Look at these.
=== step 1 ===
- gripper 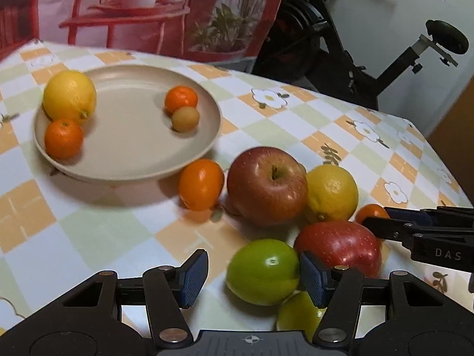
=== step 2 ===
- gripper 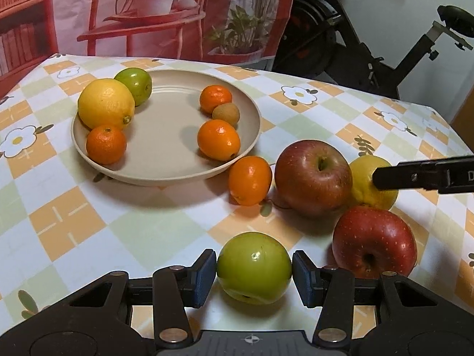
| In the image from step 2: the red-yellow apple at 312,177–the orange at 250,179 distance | 4.8 cm. |
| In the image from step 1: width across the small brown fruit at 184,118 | 3.0 cm. |
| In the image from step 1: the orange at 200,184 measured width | 3.4 cm. |
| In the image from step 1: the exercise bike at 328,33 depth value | 110.0 cm. |
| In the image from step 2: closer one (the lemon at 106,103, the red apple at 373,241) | The red apple. |
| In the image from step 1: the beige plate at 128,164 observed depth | 22.4 cm. |
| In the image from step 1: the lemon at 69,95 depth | 19.5 cm. |
